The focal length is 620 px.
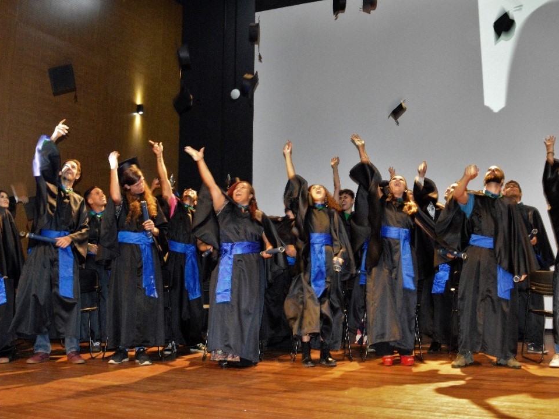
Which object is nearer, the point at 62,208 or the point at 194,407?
the point at 194,407

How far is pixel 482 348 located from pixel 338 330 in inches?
45.9

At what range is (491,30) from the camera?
301 inches

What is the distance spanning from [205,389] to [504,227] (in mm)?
2761

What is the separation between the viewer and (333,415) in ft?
10.2

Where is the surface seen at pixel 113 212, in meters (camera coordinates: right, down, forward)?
(-1.34, 0.02, 5.03)

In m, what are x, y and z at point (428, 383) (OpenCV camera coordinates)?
(1.00, 1.17, 4.15)

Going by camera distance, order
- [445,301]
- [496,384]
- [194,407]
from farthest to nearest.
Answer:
[445,301] > [496,384] > [194,407]

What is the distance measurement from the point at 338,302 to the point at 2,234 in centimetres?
285

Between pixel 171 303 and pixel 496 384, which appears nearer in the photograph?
pixel 496 384

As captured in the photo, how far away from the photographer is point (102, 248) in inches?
195

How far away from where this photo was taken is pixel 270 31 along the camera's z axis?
8.92 metres

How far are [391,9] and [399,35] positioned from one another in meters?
0.41

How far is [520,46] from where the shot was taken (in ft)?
24.8

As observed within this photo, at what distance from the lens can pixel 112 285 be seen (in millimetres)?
4964

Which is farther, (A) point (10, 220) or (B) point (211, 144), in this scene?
(B) point (211, 144)

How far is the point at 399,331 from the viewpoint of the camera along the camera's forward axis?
16.5 ft

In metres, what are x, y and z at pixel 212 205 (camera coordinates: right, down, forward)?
(-0.53, -0.03, 4.92)

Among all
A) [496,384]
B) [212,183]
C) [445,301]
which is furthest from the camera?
[445,301]

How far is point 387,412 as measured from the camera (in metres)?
3.20

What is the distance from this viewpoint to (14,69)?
7.37 meters

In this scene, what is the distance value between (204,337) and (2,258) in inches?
73.5

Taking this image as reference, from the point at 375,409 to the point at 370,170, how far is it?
7.91 ft
